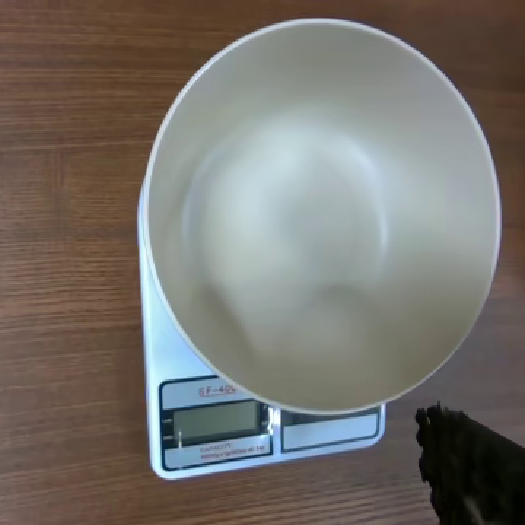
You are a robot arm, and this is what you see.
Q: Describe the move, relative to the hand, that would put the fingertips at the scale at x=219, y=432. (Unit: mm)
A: right 4 / down 138 / forward 135
